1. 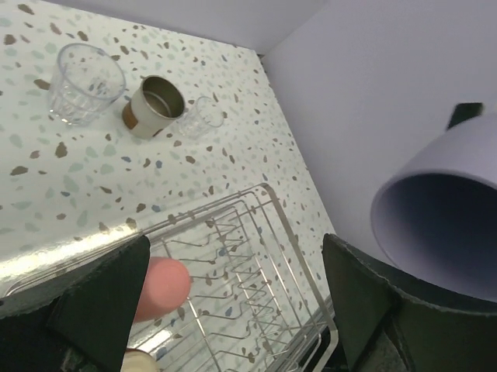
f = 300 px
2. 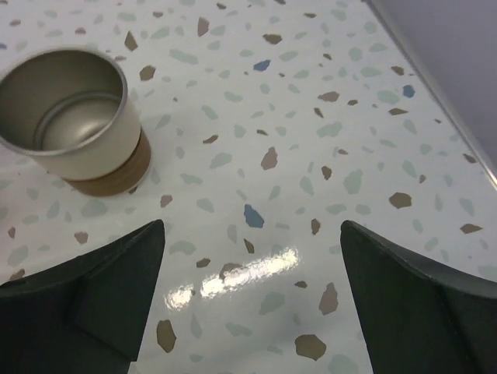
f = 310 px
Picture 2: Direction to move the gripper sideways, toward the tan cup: left.
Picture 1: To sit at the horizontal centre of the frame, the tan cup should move right.
